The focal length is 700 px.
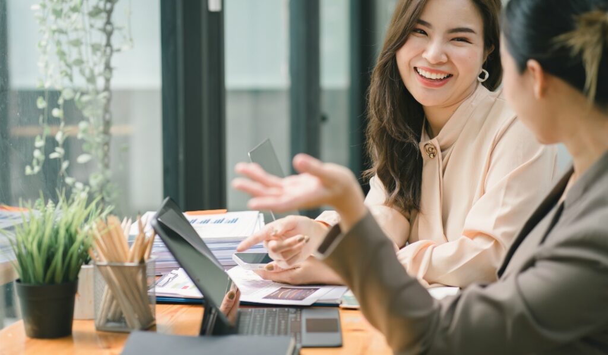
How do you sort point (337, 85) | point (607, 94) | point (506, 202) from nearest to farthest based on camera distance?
point (607, 94)
point (506, 202)
point (337, 85)

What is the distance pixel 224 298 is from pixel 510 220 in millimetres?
674

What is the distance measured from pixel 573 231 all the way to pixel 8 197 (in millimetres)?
1131

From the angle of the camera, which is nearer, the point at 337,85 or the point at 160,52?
the point at 160,52

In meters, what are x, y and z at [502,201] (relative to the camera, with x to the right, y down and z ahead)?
(0.45, 0.05, 1.58)

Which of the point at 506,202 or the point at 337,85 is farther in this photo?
the point at 337,85

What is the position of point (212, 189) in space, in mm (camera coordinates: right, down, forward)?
(-357, 49, 2730)

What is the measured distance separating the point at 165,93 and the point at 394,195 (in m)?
1.04

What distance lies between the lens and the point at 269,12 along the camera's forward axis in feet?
12.5

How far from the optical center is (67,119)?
69.0 inches

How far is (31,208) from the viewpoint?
132 cm

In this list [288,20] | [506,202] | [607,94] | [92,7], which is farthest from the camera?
[288,20]

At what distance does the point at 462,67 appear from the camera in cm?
179

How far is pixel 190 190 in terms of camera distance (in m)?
2.63

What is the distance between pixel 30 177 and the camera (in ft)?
5.12

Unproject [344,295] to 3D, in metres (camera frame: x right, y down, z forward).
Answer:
(0.08, 0.24, 1.45)

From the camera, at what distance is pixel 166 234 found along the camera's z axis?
115cm

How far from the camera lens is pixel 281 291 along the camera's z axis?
58.0 inches

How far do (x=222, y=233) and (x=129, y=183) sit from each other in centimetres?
71

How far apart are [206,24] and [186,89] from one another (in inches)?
10.3

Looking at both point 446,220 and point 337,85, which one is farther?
point 337,85

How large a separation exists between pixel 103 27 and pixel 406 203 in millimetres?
983

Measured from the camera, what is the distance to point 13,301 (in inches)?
59.1
